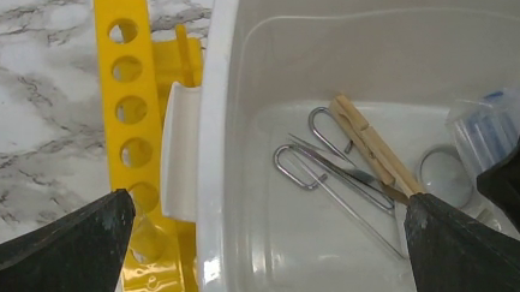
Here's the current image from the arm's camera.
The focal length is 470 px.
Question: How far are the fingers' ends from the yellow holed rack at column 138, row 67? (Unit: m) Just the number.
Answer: 0.232

